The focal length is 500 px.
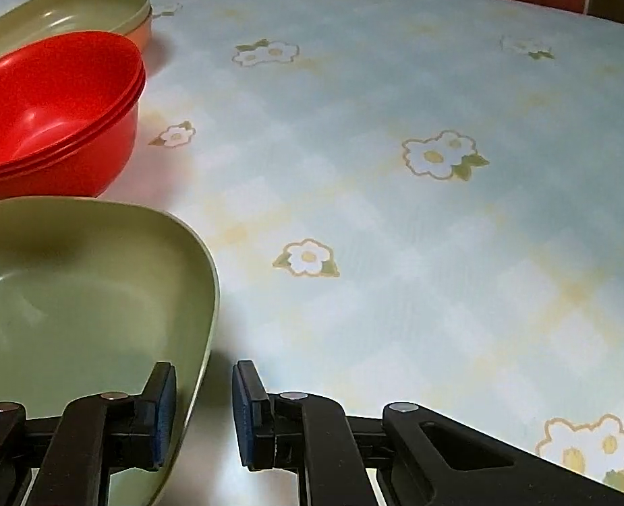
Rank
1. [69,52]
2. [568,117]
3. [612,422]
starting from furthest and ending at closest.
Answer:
[568,117] → [69,52] → [612,422]

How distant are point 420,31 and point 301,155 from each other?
0.592 ft

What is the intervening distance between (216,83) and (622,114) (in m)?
0.29

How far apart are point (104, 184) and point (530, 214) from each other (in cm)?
21.7

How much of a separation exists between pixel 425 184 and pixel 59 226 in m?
0.18

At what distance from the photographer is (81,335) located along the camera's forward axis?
0.18m

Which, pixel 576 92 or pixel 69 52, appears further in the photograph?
pixel 576 92

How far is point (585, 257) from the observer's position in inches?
8.90

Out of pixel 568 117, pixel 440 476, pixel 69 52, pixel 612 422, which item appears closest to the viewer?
pixel 440 476

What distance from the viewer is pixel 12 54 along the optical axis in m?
0.24

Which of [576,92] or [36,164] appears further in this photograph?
[576,92]

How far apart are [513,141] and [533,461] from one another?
0.795 feet

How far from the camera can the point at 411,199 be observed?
0.25m

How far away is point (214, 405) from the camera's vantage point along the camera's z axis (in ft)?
0.59

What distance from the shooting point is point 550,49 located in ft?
1.17

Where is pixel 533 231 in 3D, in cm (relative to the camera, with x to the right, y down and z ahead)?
(11.2, -1.1, 23.6)

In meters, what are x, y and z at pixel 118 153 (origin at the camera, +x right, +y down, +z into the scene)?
(-0.092, -0.049, 0.229)

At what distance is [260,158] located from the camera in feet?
0.88

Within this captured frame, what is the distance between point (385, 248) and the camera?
232mm

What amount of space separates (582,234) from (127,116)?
23.2cm

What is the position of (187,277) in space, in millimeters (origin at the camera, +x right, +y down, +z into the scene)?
(-45, 9, 177)

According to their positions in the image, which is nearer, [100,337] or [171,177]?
[100,337]

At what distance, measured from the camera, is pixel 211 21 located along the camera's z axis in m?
0.38
